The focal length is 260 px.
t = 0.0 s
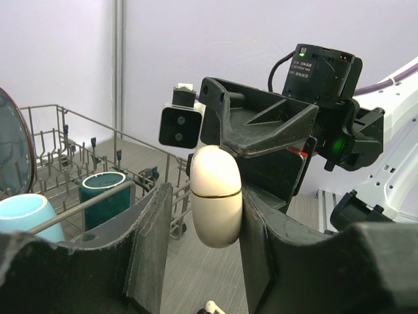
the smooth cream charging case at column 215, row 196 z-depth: 4.2 in
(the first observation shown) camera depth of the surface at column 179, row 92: 10.3 in
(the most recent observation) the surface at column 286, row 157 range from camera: 7.5 in
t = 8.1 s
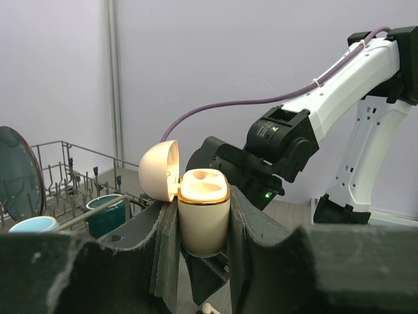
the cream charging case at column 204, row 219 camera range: 3.9 in
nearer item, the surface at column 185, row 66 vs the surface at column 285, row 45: The surface at column 285, row 45
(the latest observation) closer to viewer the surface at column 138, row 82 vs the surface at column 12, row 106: The surface at column 12, row 106
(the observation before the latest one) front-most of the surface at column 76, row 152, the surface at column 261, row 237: The surface at column 261, row 237
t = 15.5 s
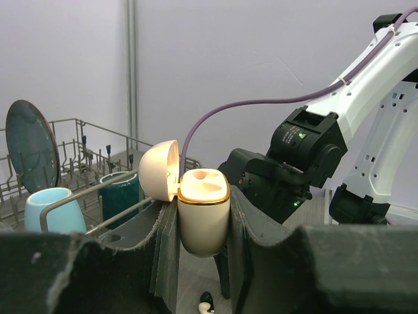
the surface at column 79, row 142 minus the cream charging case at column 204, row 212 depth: 25.0 in
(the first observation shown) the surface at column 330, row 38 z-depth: 24.0 in
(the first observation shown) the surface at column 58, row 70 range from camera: 26.4 in
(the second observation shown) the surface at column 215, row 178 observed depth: 4.4 in
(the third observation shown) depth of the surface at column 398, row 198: 27.4 in
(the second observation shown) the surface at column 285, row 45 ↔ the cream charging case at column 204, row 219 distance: 27.6 in
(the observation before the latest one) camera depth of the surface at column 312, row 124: 12.7 in
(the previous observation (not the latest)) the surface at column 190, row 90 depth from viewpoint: 32.3 in
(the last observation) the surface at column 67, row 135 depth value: 29.5 in
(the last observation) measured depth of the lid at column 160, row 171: 3.9 in
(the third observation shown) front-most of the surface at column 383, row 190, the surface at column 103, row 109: The surface at column 383, row 190
